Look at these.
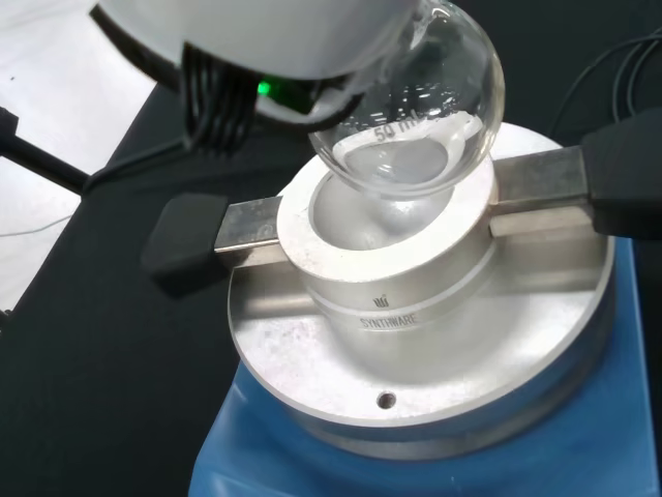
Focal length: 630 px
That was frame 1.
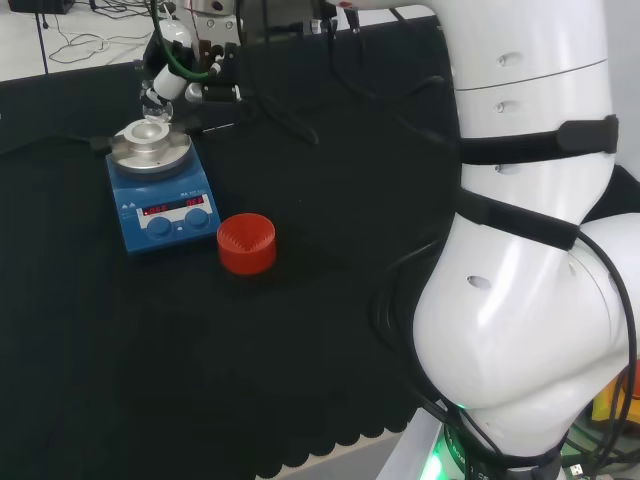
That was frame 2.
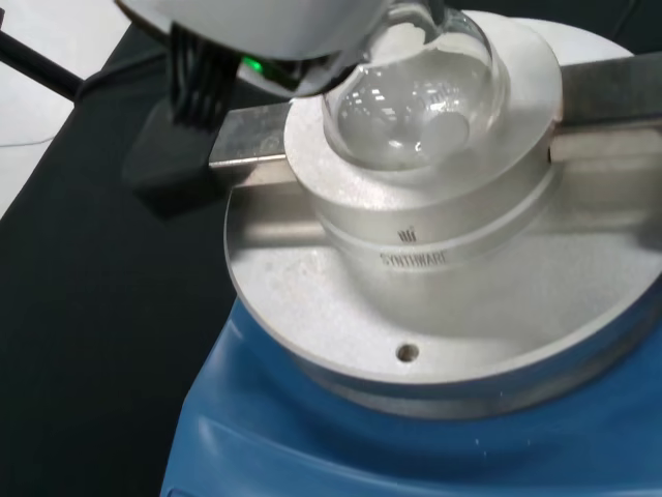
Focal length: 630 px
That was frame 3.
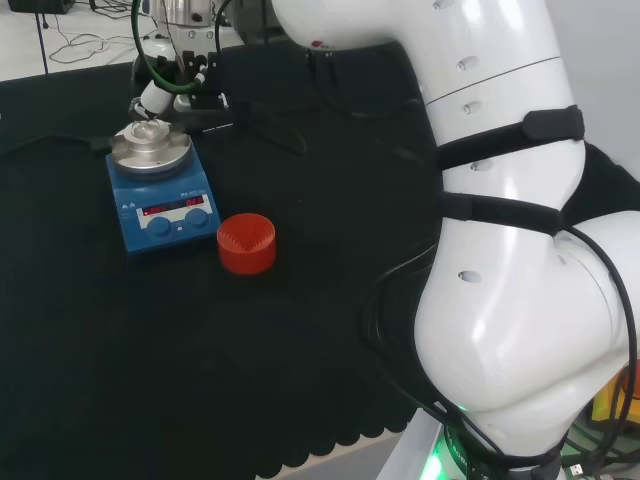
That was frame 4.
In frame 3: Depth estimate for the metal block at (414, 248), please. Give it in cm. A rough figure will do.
Approximately 17 centimeters.
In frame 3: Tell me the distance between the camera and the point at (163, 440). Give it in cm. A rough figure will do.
Approximately 28 centimeters.
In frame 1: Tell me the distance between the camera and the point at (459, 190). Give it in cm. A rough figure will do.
Approximately 20 centimeters.
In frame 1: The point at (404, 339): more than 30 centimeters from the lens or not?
No.
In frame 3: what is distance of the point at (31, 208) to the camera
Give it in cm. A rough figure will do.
Approximately 41 centimeters.
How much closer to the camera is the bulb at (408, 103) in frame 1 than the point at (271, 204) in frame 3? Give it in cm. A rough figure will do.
4 centimeters.
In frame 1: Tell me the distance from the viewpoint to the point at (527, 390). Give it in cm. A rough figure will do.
Approximately 19 centimeters.
